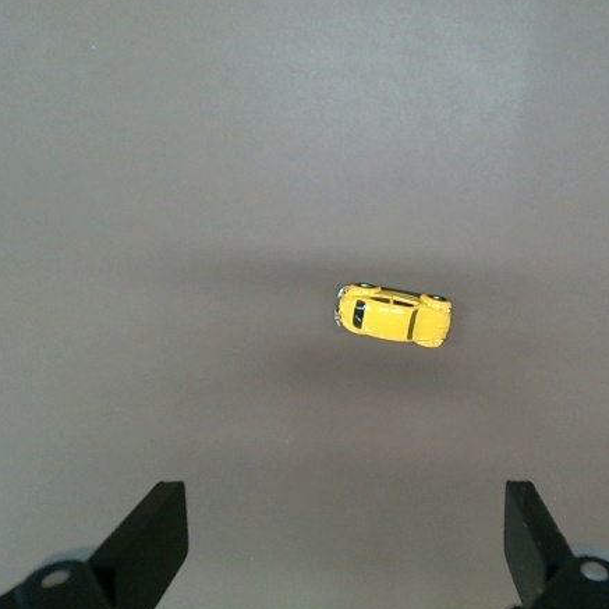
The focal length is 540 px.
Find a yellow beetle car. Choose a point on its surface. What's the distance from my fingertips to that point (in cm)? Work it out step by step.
Where the fingertips would meet: at (348, 491), depth ≈ 16.4 cm
Yellow beetle car: at (382, 312), depth ≈ 48.7 cm
Forward = object depth − fingertip depth = 48.7 − 16.4 = 32.3 cm
Right of the fingertips ≈ 1.1 cm
Down from the fingertips ≈ -4.0 cm
Straight-line distance = √(forward² + right² + down²) = √(32.3² + 1.1² + (-4.0)²) = 32.6 cm
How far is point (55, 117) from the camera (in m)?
0.487
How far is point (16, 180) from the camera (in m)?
0.500
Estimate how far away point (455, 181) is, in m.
0.496
